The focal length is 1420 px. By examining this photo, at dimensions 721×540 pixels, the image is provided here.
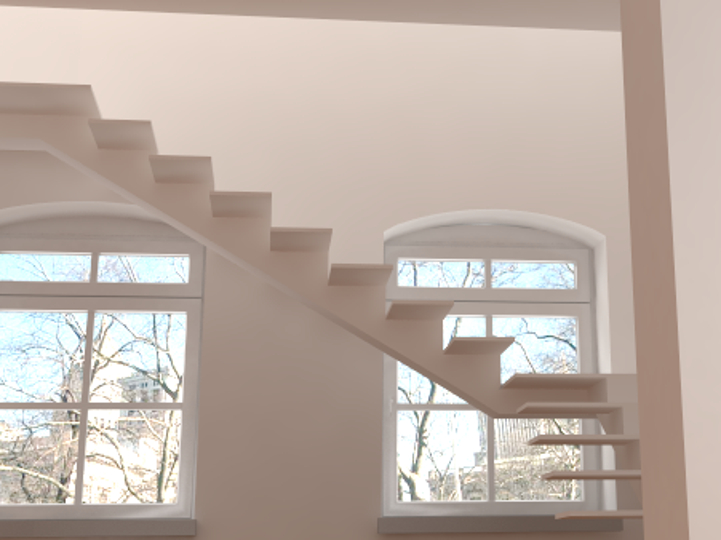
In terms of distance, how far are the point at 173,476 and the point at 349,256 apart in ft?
8.48

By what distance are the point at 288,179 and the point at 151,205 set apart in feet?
3.36

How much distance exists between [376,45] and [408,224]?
3.58ft

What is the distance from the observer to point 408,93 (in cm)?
834

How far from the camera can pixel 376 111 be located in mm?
8306

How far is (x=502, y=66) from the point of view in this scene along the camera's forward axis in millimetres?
8416

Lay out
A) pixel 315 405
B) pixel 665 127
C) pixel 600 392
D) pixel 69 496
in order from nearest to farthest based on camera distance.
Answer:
1. pixel 665 127
2. pixel 600 392
3. pixel 315 405
4. pixel 69 496

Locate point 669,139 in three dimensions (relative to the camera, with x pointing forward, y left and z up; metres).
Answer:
(4.20, -0.93, 0.39)

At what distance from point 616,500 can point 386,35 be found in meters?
3.00

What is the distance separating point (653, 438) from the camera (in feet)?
14.3

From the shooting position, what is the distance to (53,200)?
8.09 meters

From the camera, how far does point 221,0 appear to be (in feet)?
22.6

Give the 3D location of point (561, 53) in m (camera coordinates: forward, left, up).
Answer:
(8.45, -1.22, 1.31)

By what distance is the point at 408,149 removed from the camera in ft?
27.1

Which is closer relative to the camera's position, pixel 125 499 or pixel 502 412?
pixel 502 412

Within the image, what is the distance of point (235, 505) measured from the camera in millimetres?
7804

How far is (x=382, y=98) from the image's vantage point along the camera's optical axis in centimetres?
833

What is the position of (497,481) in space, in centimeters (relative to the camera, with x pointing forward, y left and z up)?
(1000, -96, -147)

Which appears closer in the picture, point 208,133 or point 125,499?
point 208,133

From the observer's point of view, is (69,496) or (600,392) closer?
(600,392)

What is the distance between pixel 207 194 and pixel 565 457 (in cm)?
385

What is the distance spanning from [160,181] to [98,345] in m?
2.90

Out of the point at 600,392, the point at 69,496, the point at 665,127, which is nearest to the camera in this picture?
the point at 665,127
